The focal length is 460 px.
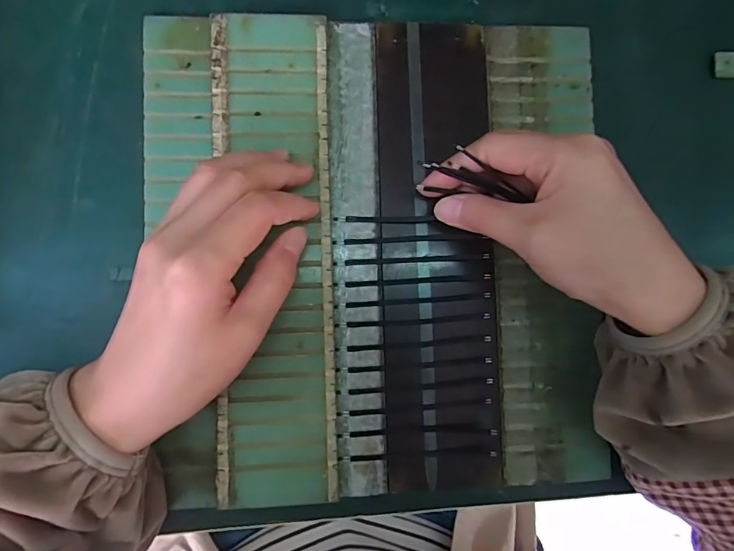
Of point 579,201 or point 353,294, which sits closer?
point 579,201

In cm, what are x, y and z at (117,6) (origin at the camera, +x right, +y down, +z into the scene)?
(-14.1, -15.2, 25.5)

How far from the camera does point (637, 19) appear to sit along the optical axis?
28.4cm

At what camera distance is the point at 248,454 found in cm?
24.3

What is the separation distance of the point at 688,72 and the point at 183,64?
30.6 centimetres

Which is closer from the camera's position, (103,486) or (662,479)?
(103,486)

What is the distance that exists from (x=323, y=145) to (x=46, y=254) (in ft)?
0.537

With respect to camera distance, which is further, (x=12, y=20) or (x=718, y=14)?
(x=718, y=14)

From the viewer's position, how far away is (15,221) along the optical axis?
246mm

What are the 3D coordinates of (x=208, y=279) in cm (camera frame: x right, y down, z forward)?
(-6.4, 0.2, 18.4)

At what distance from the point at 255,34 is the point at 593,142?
18.6 cm

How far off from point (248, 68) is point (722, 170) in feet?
0.976

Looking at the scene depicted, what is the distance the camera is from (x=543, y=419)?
26.8cm

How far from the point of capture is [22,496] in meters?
0.176

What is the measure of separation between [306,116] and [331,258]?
0.081 m

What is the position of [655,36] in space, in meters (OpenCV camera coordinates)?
(0.178, -0.148, 0.287)

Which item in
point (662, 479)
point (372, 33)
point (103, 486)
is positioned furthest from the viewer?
point (372, 33)

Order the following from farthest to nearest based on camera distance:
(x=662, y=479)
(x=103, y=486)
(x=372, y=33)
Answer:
(x=372, y=33), (x=662, y=479), (x=103, y=486)

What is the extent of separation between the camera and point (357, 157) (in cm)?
26.1

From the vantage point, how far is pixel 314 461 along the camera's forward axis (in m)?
0.246

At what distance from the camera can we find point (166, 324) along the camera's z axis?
0.603 feet

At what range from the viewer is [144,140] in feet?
0.817

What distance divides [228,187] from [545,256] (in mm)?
147
